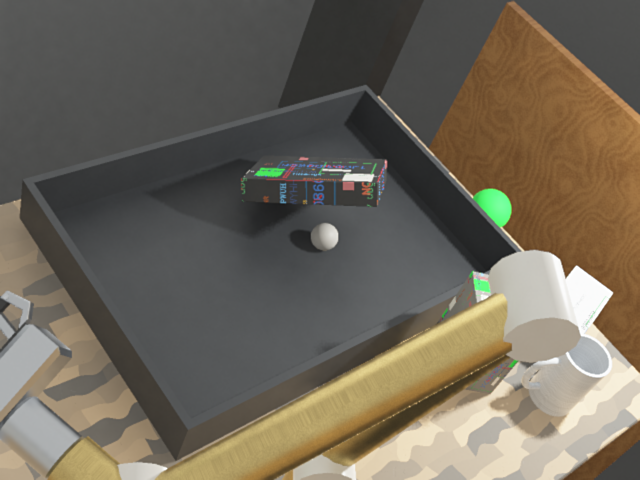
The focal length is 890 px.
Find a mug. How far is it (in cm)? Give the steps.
Pixel: (566, 378)
Opposite edges: (535, 404), (597, 341)
Apparent span = √((597 − 535)² + (404 − 341)²) = 88 px
Actual span ≈ 12.3 cm
Distance = focal length × actual span / apparent span = 890 × 12.3 / 88 = 124.4 cm
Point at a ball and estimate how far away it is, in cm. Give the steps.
Pixel: (324, 236)
Opposite edges: (311, 236), (337, 236)
Apparent span = 337 − 311 = 26 px
Actual span ≈ 3.7 cm
Distance = focal length × actual span / apparent span = 890 × 3.7 / 26 = 126.7 cm
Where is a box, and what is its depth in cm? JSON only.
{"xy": [315, 181], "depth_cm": 121.3}
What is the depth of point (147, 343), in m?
1.113
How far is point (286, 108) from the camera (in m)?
1.376
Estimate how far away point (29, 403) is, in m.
0.677
